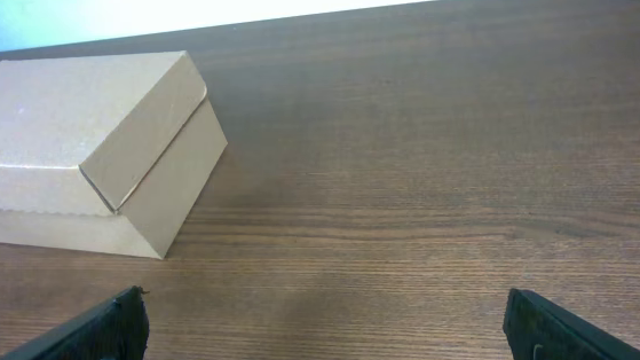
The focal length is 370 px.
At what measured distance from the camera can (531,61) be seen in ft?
1.270

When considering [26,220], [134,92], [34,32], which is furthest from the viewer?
[34,32]

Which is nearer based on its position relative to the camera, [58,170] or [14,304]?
[58,170]

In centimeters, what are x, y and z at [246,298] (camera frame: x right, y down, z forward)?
(-4.9, 7.9, 25.0)

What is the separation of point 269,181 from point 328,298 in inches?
4.84

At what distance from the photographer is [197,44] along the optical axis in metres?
0.560

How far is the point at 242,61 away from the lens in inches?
19.54

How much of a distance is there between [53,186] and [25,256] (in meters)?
0.127

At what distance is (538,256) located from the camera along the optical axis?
0.235 metres

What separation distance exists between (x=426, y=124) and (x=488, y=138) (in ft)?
0.183

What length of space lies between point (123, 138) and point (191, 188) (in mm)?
86

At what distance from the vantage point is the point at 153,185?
0.271 metres

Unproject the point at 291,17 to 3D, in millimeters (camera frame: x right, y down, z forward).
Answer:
(-44, -254, 576)

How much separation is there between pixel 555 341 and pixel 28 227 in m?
0.349

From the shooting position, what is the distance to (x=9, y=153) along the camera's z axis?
0.233m

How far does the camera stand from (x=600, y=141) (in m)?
0.293

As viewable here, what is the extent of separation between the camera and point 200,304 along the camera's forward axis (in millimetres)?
253

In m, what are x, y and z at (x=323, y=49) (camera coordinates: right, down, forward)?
(0.005, -0.169, 0.480)

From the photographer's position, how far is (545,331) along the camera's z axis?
0.256 feet

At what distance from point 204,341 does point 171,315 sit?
3.3 centimetres

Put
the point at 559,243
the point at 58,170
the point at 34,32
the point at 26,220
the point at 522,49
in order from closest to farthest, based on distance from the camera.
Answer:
the point at 58,170, the point at 559,243, the point at 26,220, the point at 522,49, the point at 34,32

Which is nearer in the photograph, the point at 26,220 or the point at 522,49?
the point at 26,220

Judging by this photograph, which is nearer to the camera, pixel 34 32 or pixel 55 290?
pixel 55 290
